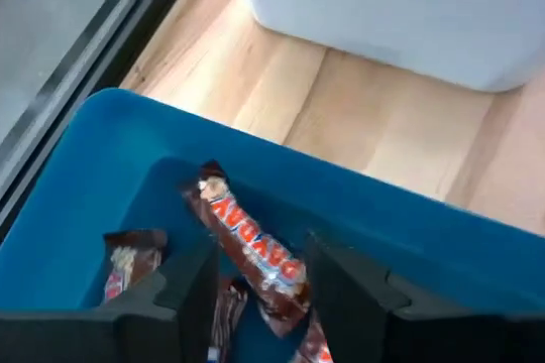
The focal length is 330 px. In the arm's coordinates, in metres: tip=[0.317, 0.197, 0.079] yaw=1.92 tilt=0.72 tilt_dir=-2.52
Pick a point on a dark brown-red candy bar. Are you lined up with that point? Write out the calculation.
Dark brown-red candy bar: pixel (274, 271)
Where the gripper would land if lowered vertically: (279, 258)
Offset right in the picture ≈ -0.002 m
Offset up in the picture ≈ -0.006 m
Picture right, in the arm's axes = (cos(yaw), sin(yaw)) = (cos(1.92), sin(1.92)) = (-0.342, 0.940)
Picture up, in the arm's axes = (-sin(yaw), cos(yaw)) = (-0.940, -0.342)
Move = offset right × picture right + offset up × picture up = -0.002 × (-0.342, 0.940) + (-0.006) × (-0.940, -0.342) = (0.006, 0.000) m
Goal = tip + move = (0.317, 0.197) + (0.006, 0.000) = (0.323, 0.197) m
Length of the move = √(0.006² + 0.000²) = 0.006 m
Lined up (within 0.02 m)? 0.006 < 0.02, so yes
